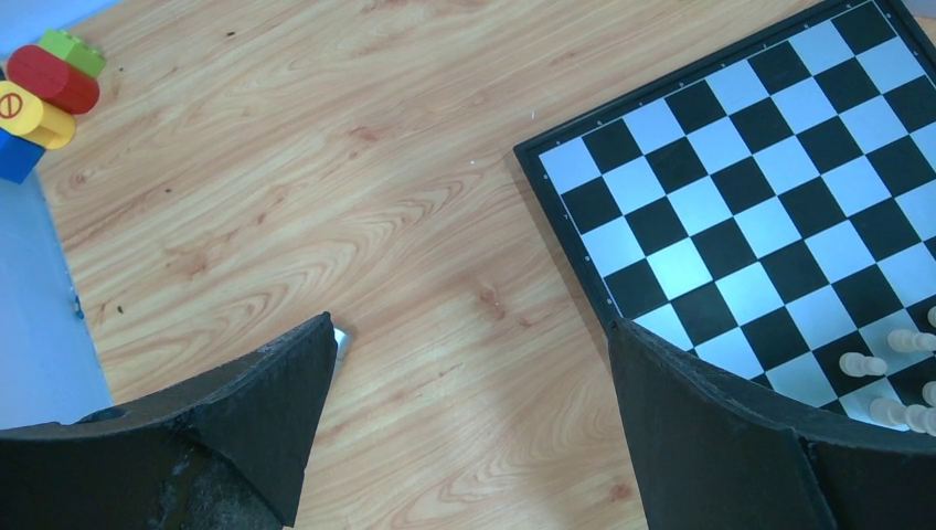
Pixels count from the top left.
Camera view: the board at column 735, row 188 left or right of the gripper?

right

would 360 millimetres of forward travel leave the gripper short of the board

no

